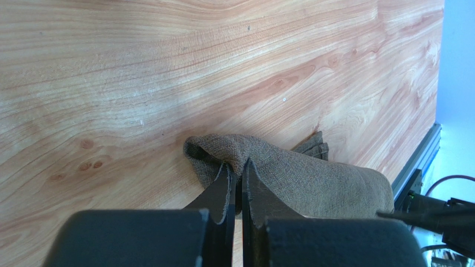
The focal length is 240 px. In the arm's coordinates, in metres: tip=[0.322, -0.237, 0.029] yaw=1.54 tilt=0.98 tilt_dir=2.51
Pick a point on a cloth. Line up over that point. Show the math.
Cloth: at (327, 189)
Spot straight below the gripper: (218, 160)
Offset right in the picture ≈ 0.079 m
Offset up in the picture ≈ -0.029 m
Picture right, in the arm's axes = (cos(yaw), sin(yaw)) = (cos(1.54), sin(1.54)) = (0.031, 1.000)
Picture up, in the arm's axes = (-sin(yaw), cos(yaw)) = (-1.000, 0.031)
Move = offset right * picture right + offset up * picture up = 0.079 * (0.031, 1.000) + (-0.029) * (-1.000, 0.031) = (0.031, 0.078) m
Goal = tip + move = (0.322, -0.237) + (0.031, 0.078) = (0.353, -0.159) m
Length of the move = sqrt(0.031^2 + 0.078^2) = 0.084 m
Lined up to begin with (within 0.02 m)? 0.084 >= 0.02, so no
